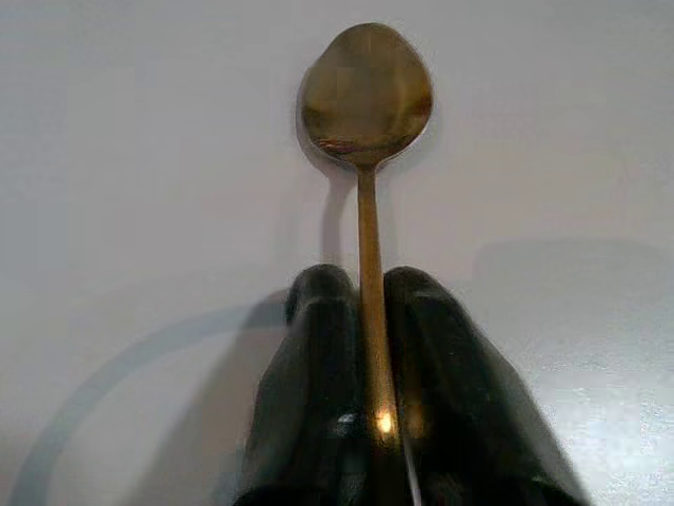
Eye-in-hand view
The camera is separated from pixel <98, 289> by 111 millimeters.
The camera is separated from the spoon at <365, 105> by 118 millimeters.
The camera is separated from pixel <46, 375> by 104 millimeters.
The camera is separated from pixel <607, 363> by 100 millimeters.
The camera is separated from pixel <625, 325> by 103 millimeters.
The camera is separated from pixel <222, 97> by 133 millimeters.
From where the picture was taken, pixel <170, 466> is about 97 millimeters away.
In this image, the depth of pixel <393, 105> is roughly 115 millimeters.
